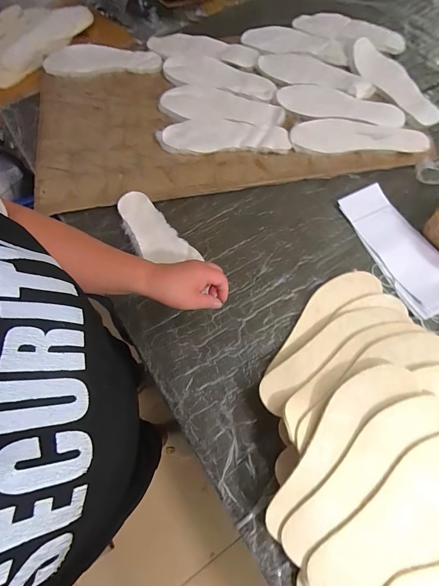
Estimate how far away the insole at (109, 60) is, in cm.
80.4
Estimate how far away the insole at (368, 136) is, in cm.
70.6
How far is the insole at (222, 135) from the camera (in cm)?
71.5
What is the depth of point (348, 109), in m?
0.733
